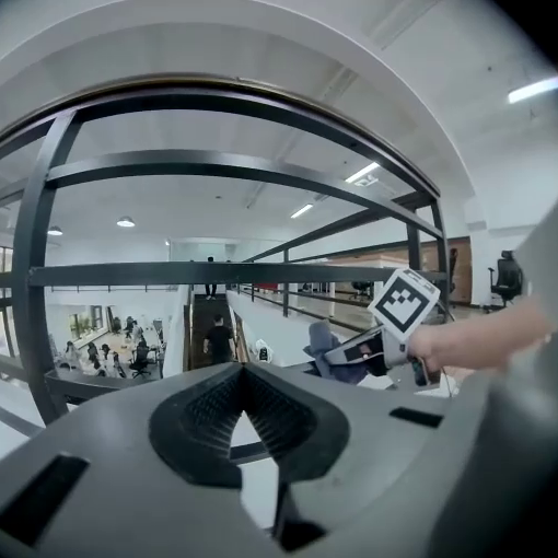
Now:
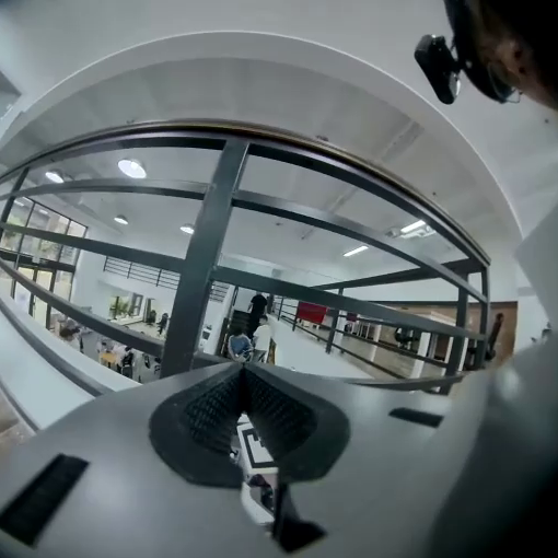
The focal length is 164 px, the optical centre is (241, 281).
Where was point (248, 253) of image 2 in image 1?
[196, 233]
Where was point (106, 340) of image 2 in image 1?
[74, 364]
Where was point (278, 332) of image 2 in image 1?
[239, 305]
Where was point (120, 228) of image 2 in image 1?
[56, 240]
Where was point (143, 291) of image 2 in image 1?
[99, 301]
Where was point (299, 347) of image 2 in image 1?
[260, 316]
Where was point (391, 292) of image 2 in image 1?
[339, 242]
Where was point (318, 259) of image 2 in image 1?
[267, 226]
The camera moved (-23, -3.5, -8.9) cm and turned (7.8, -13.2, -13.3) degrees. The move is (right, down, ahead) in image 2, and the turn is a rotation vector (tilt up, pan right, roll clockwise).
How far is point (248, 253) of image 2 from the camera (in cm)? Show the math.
Match in image 1: (196, 233)
Lens distortion: small
Corrected for the turn = (196, 233) rotated by (-7.8, 13.2, 13.3) degrees = (244, 253)
Disparity in x = 244 − 248 = -4 px, too small to triangulate
Estimated depth ≈ 662.5 cm
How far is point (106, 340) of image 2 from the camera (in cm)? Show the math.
Match in image 1: (74, 364)
Lens distortion: too large to triangulate
Estimated depth ≈ 390.4 cm
